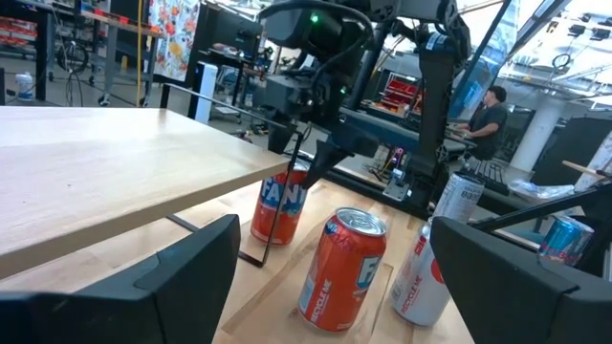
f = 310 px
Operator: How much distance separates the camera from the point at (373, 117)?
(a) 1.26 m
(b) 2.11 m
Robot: a
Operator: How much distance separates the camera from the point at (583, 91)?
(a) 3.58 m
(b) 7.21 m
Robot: a
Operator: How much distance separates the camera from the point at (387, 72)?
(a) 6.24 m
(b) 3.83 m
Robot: b
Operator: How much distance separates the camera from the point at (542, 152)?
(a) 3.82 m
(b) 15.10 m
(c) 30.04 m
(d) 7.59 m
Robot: a
